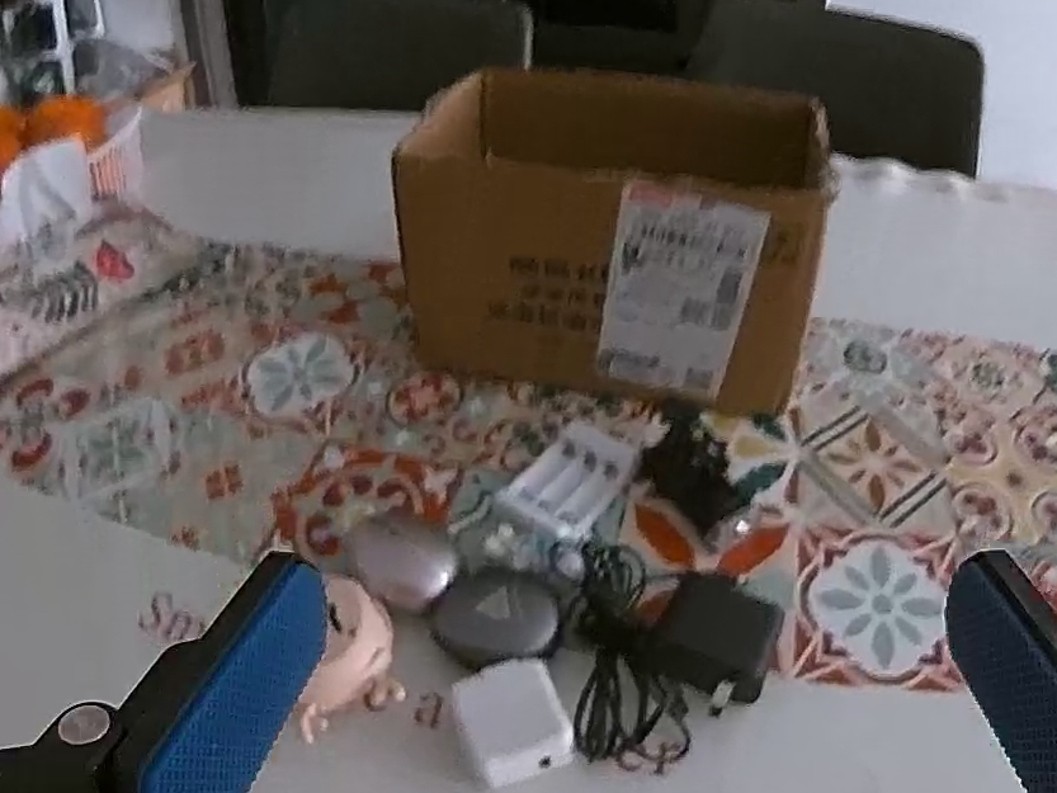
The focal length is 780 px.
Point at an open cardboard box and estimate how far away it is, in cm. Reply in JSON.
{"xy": [575, 278], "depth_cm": 42.1}
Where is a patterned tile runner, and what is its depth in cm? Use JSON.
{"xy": [1006, 481], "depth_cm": 43.2}
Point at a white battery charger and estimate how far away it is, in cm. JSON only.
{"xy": [565, 481], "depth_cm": 41.7}
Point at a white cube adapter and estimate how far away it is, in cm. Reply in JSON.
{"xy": [508, 725], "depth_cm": 28.2}
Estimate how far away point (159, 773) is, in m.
0.06
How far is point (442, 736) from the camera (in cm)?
30.3
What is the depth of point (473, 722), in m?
0.28
